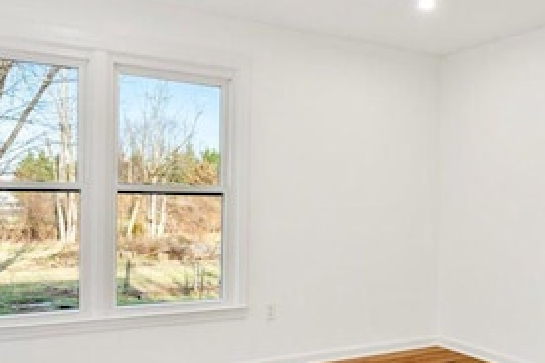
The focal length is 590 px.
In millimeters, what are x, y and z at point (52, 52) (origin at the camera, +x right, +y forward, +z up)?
(-1265, 3777, 756)

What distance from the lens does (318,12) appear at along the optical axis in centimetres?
405

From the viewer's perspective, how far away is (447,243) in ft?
15.9

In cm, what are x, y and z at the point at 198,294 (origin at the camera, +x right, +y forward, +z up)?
(-49, 421, -79)

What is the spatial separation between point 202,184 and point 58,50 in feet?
3.95

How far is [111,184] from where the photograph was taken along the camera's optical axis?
12.8 ft

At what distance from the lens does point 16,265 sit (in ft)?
12.3

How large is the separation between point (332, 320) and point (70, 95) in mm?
2389

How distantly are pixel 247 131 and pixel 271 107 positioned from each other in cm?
26

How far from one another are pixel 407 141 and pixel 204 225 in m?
1.82

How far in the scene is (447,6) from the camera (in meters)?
3.77

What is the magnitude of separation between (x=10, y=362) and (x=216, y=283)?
1303mm

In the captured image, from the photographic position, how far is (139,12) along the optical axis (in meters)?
3.98

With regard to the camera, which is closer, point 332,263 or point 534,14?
point 534,14

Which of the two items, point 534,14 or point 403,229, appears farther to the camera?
point 403,229

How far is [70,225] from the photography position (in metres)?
3.87

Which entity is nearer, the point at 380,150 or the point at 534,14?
the point at 534,14

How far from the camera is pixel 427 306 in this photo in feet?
16.0

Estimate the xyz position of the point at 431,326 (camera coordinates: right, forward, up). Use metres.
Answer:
(1.37, 4.90, -1.25)

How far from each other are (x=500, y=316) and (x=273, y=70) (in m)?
2.50

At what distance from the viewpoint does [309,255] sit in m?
4.44
